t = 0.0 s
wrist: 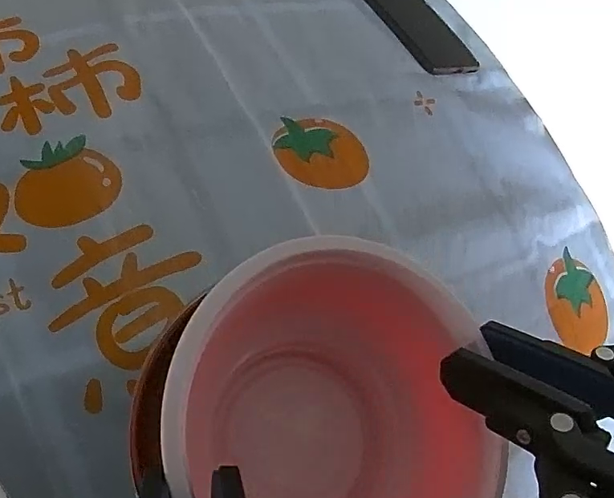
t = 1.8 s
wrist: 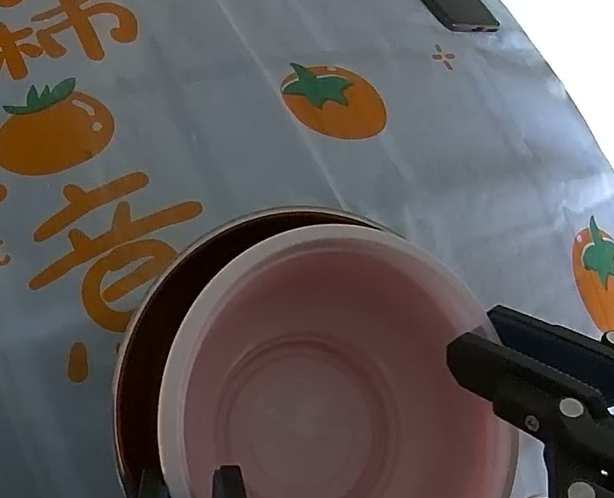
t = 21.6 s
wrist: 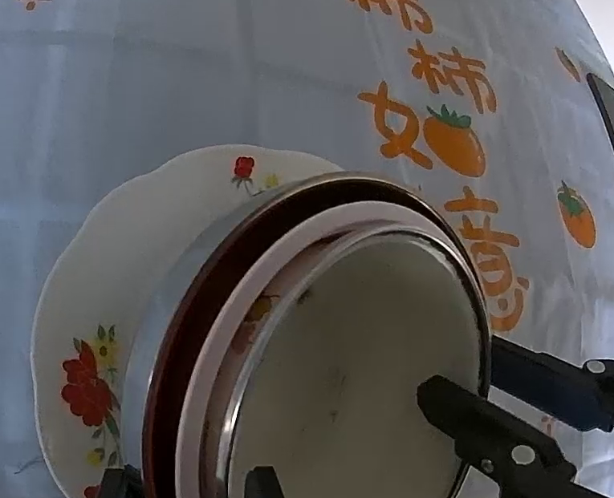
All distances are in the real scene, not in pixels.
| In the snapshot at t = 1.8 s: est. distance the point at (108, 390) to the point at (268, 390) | 62 mm |
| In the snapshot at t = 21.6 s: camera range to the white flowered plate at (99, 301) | 158 mm |
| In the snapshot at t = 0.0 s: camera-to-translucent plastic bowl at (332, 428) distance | 175 mm |
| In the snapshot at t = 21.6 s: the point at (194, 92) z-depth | 246 mm |
